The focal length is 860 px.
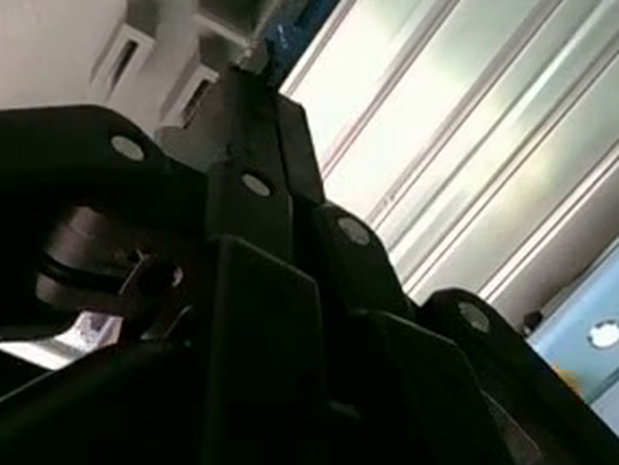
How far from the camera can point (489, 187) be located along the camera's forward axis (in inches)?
17.46

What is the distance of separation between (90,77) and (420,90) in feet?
0.501

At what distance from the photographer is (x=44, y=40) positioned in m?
0.367

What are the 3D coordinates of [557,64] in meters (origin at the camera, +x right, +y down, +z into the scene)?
(0.112, -0.078, 0.409)

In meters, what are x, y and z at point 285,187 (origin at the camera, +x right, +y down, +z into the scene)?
(-0.004, -0.007, 0.132)

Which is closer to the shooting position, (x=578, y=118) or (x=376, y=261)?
(x=376, y=261)

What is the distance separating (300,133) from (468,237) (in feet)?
1.039

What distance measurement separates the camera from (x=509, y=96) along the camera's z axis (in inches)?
16.37

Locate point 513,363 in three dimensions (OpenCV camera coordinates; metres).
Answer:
(0.028, 0.018, 0.125)

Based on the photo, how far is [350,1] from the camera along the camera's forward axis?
38.0cm

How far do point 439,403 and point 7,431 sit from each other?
46mm

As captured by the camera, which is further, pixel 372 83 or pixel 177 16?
pixel 372 83

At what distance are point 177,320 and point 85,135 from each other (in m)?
0.027

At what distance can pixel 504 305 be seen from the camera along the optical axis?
1.594 ft

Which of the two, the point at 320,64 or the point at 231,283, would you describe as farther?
the point at 320,64

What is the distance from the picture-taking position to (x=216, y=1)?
0.342m

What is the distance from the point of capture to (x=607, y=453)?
11.6 centimetres

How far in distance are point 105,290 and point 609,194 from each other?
38.3 cm

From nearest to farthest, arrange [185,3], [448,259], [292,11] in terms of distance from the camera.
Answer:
[292,11] → [185,3] → [448,259]

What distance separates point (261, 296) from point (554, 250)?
0.395m

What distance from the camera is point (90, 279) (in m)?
0.111

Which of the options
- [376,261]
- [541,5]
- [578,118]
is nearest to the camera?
[376,261]

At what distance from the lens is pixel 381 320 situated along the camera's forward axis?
0.106m
